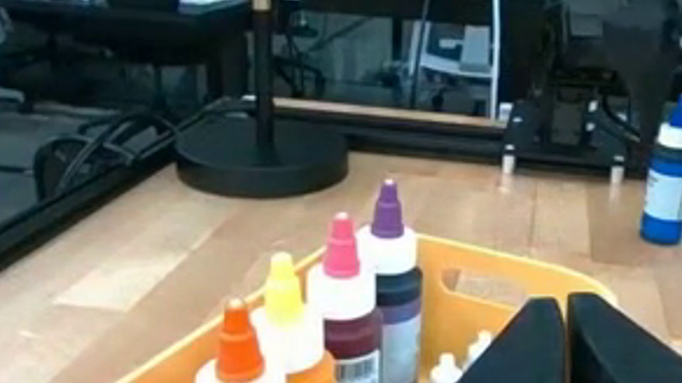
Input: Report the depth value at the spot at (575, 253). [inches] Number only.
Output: 21.9
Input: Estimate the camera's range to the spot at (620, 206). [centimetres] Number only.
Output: 64.6
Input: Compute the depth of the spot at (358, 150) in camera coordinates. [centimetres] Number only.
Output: 78.2
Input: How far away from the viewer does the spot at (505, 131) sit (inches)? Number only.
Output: 30.5
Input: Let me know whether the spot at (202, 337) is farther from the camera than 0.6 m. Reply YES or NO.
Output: NO
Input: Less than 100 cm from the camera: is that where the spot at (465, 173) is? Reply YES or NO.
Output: YES
